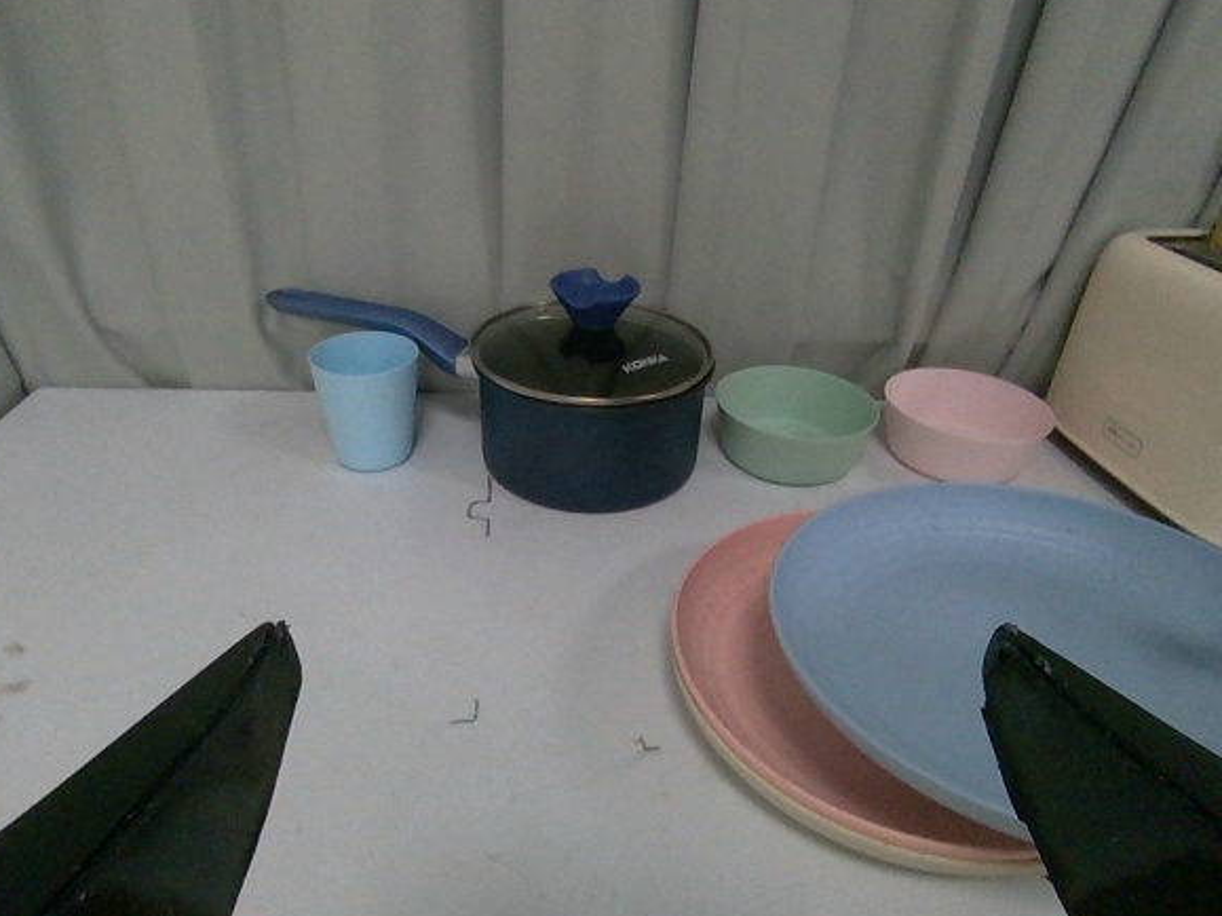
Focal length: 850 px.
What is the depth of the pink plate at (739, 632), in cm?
41.6
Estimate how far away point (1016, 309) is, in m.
0.666
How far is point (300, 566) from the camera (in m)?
0.519
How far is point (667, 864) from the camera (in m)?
0.351
